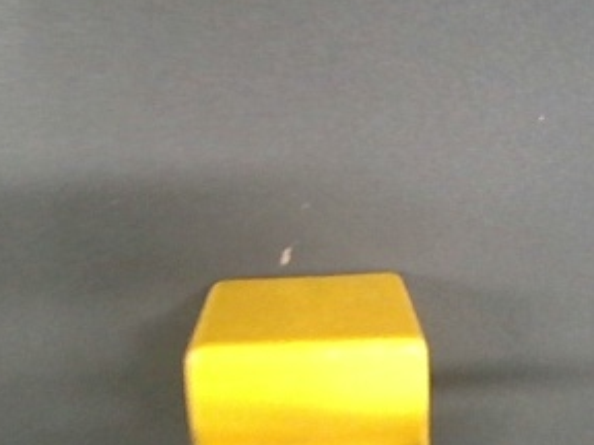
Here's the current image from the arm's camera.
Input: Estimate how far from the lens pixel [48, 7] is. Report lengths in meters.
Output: 0.194 m
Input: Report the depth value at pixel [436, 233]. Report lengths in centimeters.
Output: 20.6 cm
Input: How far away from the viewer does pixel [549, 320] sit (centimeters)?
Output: 21.1 cm
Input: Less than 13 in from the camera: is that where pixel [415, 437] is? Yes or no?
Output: yes
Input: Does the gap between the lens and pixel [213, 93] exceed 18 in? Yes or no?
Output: no
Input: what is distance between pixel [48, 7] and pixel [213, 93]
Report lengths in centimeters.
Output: 4.5 cm
